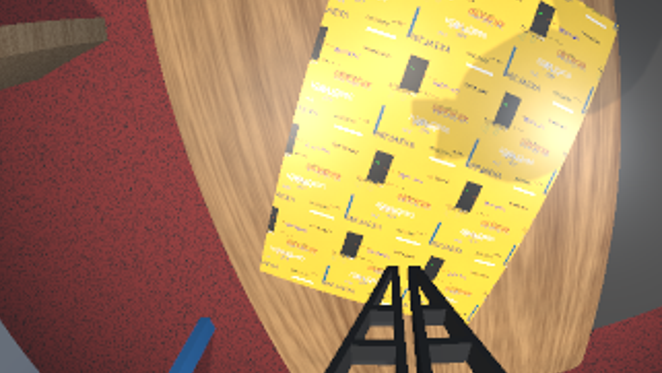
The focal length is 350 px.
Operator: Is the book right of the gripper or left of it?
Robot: right
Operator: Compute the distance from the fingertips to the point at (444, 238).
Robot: 0.10 metres
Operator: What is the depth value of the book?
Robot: 0.19 metres
